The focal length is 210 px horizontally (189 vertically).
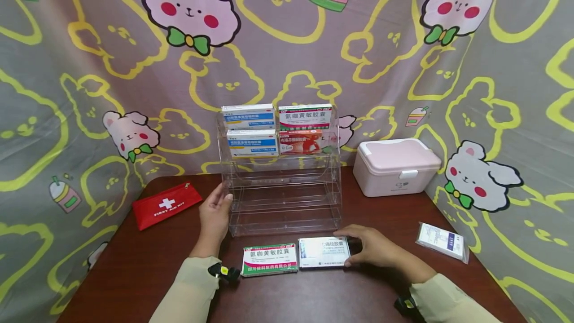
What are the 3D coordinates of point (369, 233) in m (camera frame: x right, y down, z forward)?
(0.197, 0.192, 0.508)

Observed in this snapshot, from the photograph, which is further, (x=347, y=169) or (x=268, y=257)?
(x=347, y=169)

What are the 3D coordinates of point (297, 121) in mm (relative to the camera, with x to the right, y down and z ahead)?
(27, -116, 548)

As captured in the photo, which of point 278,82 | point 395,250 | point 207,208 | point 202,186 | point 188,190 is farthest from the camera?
point 202,186

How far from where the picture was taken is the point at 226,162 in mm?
577

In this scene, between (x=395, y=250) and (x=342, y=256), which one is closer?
(x=395, y=250)

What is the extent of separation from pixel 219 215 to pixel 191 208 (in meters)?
0.229

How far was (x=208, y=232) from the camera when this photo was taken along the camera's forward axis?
487 millimetres

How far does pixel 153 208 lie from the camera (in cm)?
68.2

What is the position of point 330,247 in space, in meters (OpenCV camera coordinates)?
(0.113, 0.246, 0.546)

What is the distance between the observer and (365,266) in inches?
21.17

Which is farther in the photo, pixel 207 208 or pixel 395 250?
pixel 207 208

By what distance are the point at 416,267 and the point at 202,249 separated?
1.500 feet

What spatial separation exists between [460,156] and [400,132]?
240 mm

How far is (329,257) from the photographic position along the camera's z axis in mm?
531

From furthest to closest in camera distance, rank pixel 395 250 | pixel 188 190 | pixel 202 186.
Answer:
pixel 202 186, pixel 188 190, pixel 395 250

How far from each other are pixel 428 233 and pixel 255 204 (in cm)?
51.1

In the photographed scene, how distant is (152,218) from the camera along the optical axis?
25.79 inches

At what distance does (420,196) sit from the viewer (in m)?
0.716

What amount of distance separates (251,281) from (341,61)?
0.642 m

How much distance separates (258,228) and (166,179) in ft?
1.585

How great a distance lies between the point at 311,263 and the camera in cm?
52.6

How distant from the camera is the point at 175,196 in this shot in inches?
28.85
